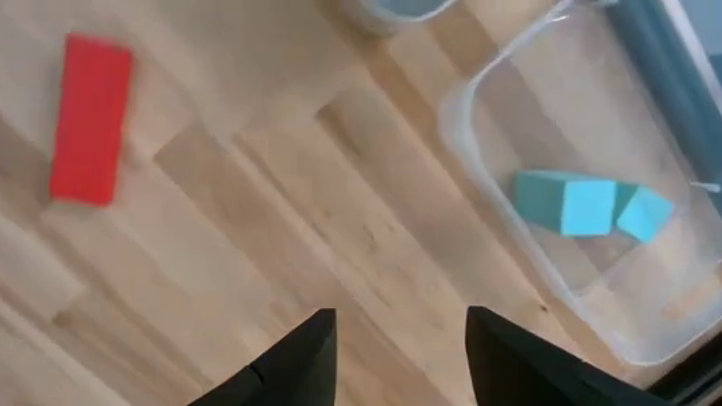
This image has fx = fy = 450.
Could you estimate how far the teal cube at [565, 201] is from the camera, in inches? 9.6 in.
Based on this photo, what's the distance between the teal cube at [565, 201] and the long red rectangular block at [98, 70], in inches? 10.5 in.
The long red rectangular block — how long is it, in inches? 3.6 in.
